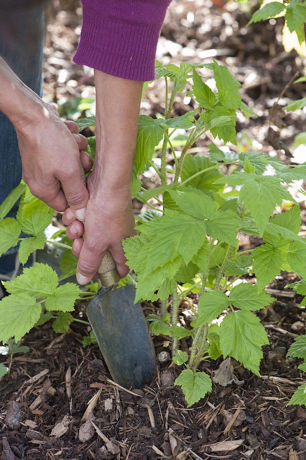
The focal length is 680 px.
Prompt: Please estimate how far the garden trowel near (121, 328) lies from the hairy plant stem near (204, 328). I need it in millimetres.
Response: A straight line from the garden trowel near (121, 328) to the hairy plant stem near (204, 328) would be 134 millimetres long.

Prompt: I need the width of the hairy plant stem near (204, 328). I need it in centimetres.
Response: A grasp on the hairy plant stem near (204, 328) requires a jaw opening of about 0.7 centimetres.

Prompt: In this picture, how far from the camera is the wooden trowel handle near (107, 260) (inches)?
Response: The distance between the lens and the wooden trowel handle near (107, 260) is 37.1 inches.

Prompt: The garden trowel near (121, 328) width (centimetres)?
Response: The real-world width of the garden trowel near (121, 328) is close to 7.2 centimetres.

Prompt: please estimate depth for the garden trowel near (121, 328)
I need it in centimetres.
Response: The depth of the garden trowel near (121, 328) is 95.7 centimetres.

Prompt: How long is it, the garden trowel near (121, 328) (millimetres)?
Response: Lengthwise, the garden trowel near (121, 328) comes in at around 315 millimetres.

